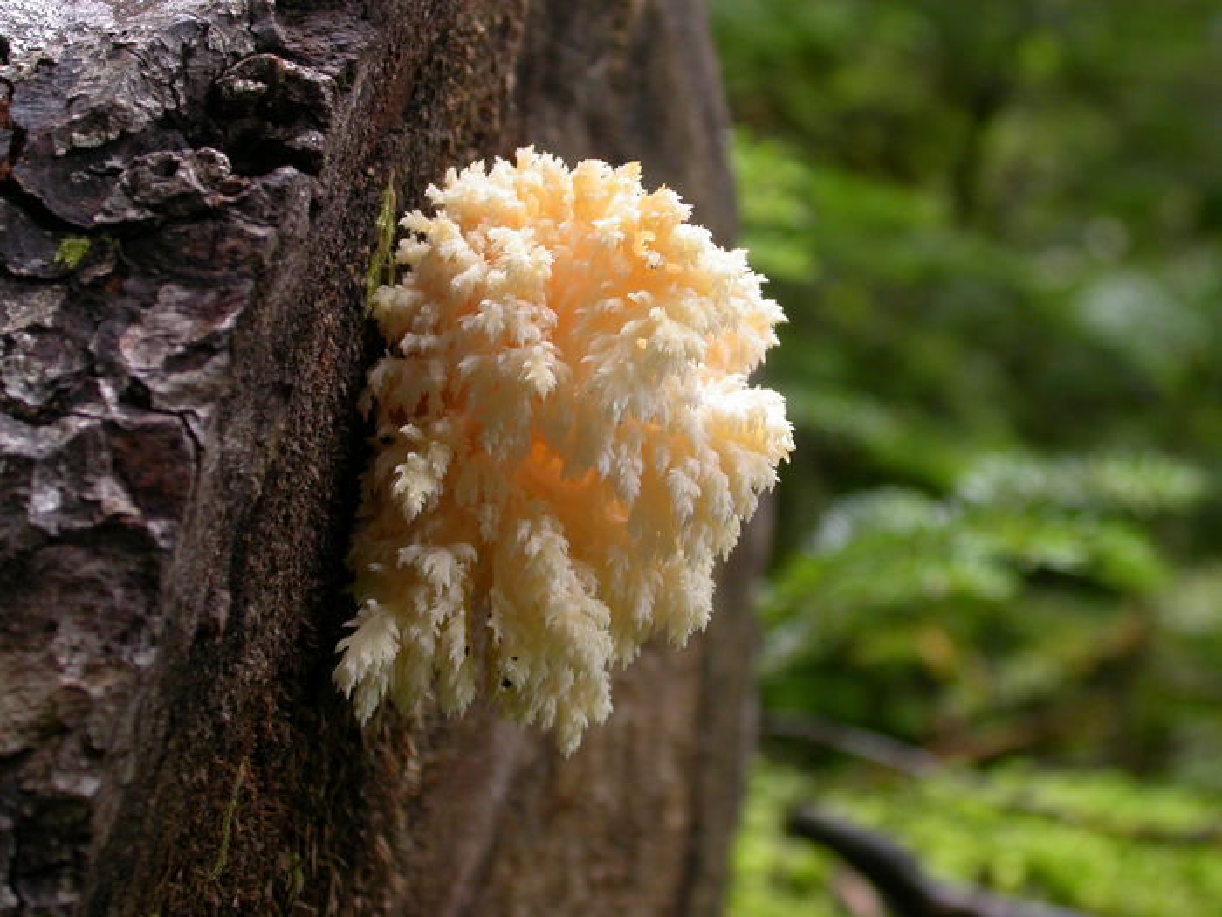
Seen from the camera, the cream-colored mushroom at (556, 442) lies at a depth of 12.3 inches.
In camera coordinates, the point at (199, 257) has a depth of 11.6 inches.
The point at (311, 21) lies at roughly 13.1 inches from the camera.
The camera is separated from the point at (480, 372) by 12.3 inches.
